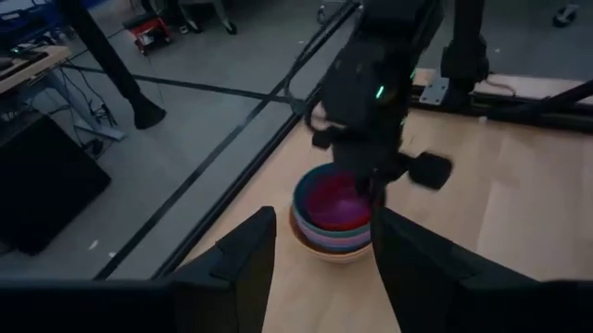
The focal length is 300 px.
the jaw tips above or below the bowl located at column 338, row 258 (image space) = above
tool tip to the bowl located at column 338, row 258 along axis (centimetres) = 27.6
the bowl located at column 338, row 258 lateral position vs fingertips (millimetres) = 48 right
